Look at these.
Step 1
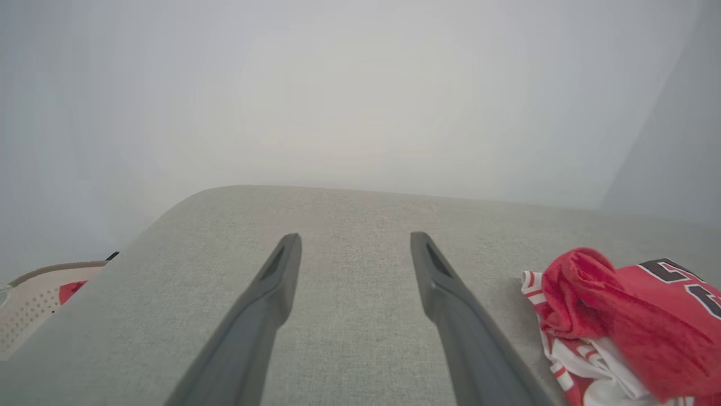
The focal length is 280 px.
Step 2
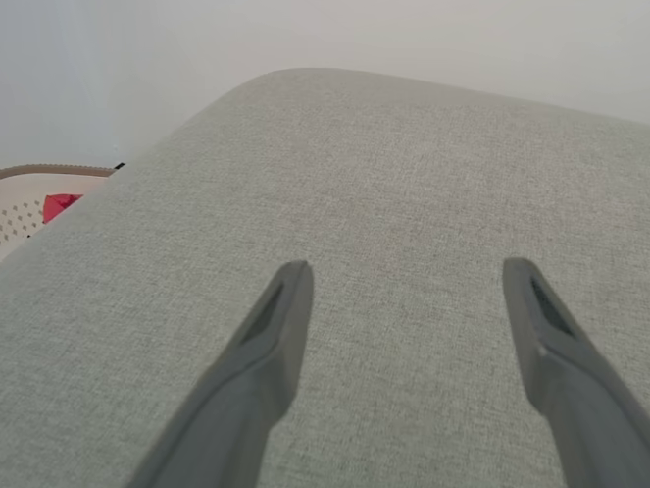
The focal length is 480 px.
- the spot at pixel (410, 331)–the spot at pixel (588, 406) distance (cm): 16.6
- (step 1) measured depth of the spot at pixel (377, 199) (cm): 44.5
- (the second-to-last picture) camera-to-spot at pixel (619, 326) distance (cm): 18.1
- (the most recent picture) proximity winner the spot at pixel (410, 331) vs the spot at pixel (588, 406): spot at pixel (588, 406)
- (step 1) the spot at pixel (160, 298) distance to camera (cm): 26.2
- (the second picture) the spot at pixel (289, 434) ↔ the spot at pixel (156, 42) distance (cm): 72.9
